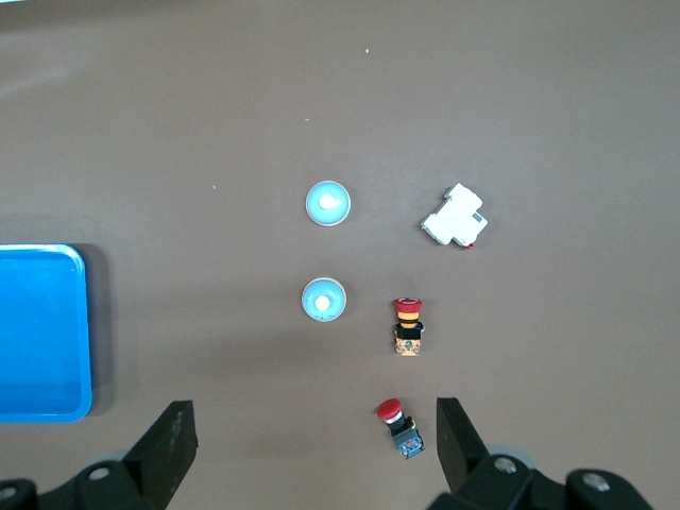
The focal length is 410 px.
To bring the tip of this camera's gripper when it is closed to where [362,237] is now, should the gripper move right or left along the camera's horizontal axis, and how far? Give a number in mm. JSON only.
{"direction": "right", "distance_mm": 40}

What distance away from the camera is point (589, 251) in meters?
0.585

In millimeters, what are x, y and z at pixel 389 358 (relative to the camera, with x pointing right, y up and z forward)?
(69, -150, 606)

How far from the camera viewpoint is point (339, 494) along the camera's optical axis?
623 millimetres

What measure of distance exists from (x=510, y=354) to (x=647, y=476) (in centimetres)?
27.3

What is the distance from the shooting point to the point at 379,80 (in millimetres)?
582

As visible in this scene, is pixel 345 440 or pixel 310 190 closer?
pixel 310 190

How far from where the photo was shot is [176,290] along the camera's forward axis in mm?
612

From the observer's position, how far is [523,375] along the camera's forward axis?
60.0cm

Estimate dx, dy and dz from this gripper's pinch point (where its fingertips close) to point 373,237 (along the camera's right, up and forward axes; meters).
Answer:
(0.056, 0.088, 0.433)

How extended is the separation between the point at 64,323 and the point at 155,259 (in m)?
0.175

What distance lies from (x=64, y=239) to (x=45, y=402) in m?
0.251

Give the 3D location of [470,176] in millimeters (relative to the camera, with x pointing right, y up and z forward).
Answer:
(182, 114, 585)

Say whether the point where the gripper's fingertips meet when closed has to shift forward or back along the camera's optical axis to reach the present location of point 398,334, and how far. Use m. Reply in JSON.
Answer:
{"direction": "forward", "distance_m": 0.418}

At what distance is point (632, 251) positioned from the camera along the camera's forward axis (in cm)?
58.2

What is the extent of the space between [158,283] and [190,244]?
0.076m

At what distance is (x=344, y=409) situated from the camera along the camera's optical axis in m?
0.614

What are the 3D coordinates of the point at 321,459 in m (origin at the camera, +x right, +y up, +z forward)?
(-0.032, -0.308, 0.620)

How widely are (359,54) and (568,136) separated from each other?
1.042 ft

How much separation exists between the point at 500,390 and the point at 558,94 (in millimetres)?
432

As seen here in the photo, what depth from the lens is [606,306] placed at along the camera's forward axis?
588mm

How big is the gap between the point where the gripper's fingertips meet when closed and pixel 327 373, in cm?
46.2

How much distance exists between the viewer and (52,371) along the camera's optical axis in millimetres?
626
